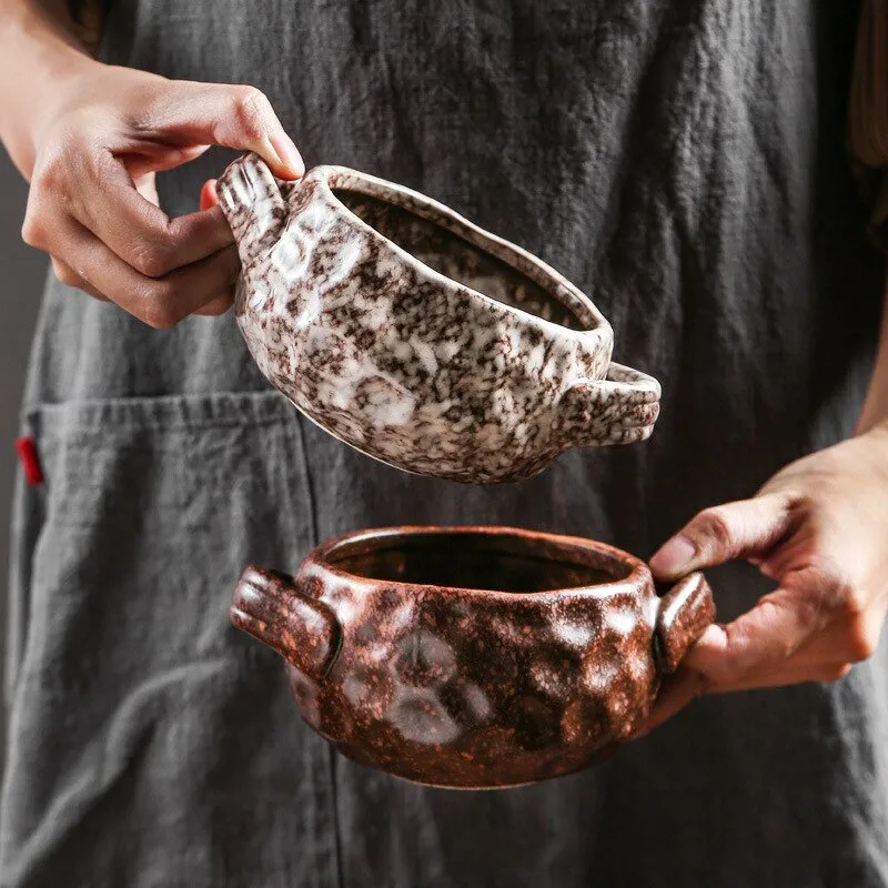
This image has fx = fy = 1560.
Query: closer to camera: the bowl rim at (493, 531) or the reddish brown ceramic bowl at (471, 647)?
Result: The reddish brown ceramic bowl
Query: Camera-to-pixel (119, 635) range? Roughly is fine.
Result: ~734 mm
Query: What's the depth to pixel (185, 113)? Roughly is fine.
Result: ~564 mm
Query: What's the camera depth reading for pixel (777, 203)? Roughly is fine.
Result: ~731 mm
